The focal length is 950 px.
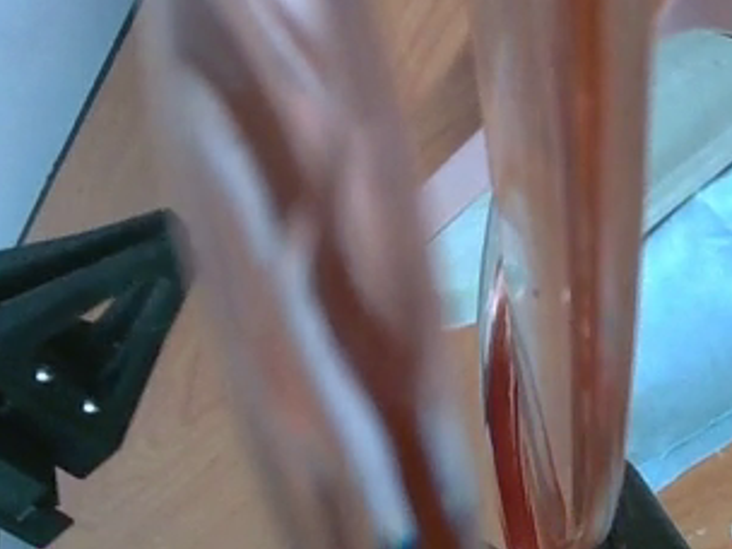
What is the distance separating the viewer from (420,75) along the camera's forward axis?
369mm

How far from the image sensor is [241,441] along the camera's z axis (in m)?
0.52

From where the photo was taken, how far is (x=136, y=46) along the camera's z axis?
0.56 m

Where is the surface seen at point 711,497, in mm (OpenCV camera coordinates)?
(107, 69, 289)

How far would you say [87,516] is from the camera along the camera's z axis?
70.3 centimetres

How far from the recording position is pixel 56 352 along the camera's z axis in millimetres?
331

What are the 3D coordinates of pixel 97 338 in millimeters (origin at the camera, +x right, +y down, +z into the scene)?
(-92, 21, 343)

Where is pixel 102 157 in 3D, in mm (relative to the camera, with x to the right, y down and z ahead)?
(-167, -76, 620)

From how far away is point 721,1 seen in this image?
9.96 inches

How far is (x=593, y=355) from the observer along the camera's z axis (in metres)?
0.09

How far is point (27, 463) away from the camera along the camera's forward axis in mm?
329

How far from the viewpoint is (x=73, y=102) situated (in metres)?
0.66
